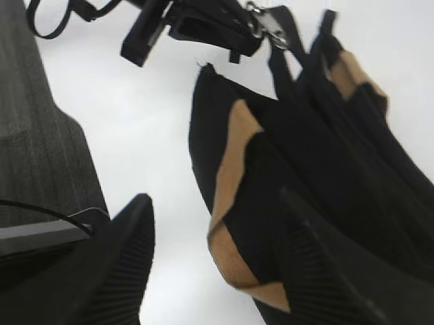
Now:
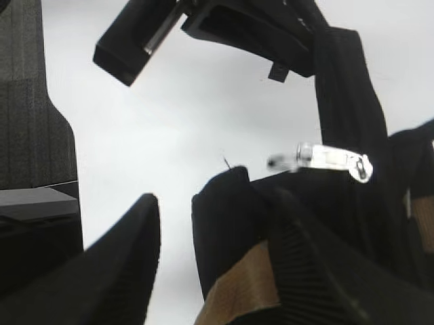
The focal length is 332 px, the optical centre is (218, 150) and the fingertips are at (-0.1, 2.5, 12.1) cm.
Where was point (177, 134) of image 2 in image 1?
[168, 118]
